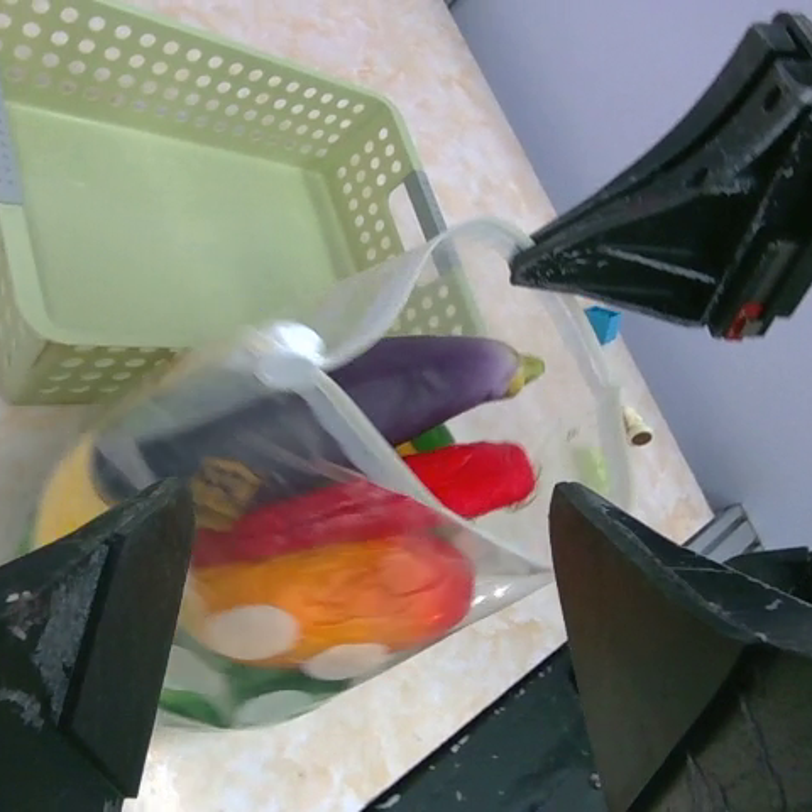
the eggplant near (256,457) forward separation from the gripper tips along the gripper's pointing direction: 5 cm
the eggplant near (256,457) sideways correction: Left: 3 cm
